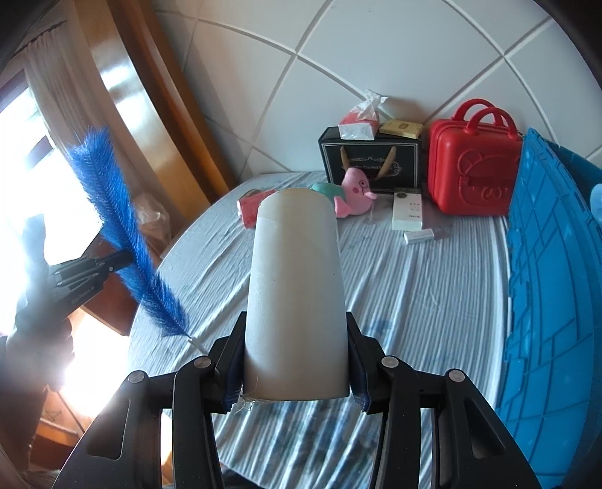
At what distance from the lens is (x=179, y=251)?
751 mm

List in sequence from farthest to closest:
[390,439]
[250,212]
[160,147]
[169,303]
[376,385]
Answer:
1. [160,147]
2. [250,212]
3. [169,303]
4. [376,385]
5. [390,439]

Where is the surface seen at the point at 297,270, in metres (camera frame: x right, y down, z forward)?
(0.000, 0.005, 0.095)

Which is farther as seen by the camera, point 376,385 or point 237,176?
point 237,176

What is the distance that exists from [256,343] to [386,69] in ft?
2.27

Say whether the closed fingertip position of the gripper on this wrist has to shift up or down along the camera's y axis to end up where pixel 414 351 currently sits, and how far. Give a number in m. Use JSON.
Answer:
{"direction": "down", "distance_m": 0.132}

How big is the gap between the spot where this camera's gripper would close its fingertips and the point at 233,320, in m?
0.42

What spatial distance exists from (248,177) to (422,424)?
106.3 centimetres

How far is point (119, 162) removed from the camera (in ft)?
3.94

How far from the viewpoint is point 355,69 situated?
473 mm

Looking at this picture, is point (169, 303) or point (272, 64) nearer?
point (169, 303)

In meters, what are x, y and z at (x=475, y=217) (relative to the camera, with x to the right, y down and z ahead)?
(0.481, -0.108, 0.485)

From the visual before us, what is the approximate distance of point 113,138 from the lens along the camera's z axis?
1.10 metres

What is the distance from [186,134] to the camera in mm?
760

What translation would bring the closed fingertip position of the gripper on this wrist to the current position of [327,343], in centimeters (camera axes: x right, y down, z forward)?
(1.1, -0.4, -4.7)

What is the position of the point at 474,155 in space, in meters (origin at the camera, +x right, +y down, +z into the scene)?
(0.381, -0.219, 0.352)

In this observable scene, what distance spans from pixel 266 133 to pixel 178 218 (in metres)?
0.93

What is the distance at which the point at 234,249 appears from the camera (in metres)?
0.66

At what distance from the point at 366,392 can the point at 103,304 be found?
2.04m

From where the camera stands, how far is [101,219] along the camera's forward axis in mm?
211

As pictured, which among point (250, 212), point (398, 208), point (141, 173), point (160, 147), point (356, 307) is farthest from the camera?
point (141, 173)

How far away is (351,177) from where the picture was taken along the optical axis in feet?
1.91

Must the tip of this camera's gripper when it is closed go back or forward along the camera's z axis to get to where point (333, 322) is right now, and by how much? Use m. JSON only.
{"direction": "back", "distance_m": 0.041}

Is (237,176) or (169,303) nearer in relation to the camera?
(169,303)

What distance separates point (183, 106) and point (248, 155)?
350 millimetres

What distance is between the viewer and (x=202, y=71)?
23.94 inches

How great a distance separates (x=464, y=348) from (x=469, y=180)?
1.184ft
